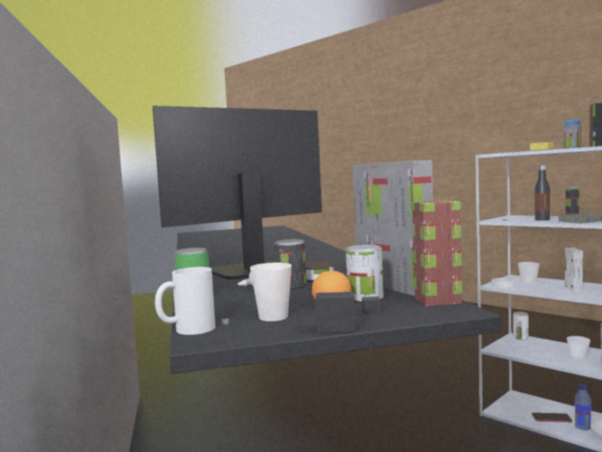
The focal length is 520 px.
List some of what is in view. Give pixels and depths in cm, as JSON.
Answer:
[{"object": "can", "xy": [365, 271], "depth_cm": 104.6}, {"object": "monitor", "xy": [236, 170], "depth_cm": 144.6}, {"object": "box", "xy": [390, 214], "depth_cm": 113.5}]

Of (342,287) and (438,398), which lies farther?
(438,398)

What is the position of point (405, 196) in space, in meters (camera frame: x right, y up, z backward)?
(0.220, 0.062, -1.088)

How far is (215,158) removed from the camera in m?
1.411

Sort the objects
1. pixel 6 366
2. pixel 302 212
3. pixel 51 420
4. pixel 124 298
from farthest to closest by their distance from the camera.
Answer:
1. pixel 124 298
2. pixel 302 212
3. pixel 51 420
4. pixel 6 366

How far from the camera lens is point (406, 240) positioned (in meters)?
1.098

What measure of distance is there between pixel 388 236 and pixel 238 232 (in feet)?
5.027

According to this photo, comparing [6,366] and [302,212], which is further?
[302,212]

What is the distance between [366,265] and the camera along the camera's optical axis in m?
1.045

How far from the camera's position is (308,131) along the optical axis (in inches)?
61.54

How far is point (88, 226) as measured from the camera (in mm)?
1628

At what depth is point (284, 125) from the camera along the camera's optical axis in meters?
1.518

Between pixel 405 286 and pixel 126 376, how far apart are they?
1.634m

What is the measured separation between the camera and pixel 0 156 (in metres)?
0.872

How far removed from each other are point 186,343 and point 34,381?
13.84 inches

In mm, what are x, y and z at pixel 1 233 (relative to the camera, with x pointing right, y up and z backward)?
(-493, -12, -853)

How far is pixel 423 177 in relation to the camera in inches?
42.39

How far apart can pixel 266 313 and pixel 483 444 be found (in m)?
1.586
